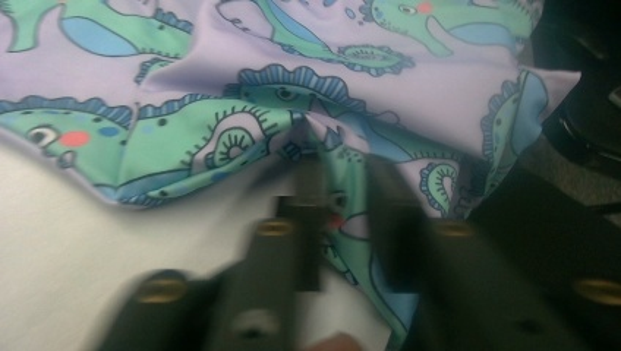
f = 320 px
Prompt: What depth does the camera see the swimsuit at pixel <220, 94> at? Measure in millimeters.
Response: Relative to the camera, the swimsuit at pixel <220, 94> sits at a depth of 112 mm.

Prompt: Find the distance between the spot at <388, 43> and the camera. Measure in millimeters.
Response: From the look of it, the spot at <388, 43> is 162 mm from the camera.

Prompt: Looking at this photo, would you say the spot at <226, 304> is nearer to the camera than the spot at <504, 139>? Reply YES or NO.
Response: YES

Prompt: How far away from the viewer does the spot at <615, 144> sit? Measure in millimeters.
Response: The spot at <615, 144> lies at roughly 548 mm from the camera.

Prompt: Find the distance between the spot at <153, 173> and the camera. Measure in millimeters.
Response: Seen from the camera, the spot at <153, 173> lies at a depth of 89 mm.

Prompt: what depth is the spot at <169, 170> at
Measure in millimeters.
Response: The distance from the camera to the spot at <169, 170> is 91 mm.

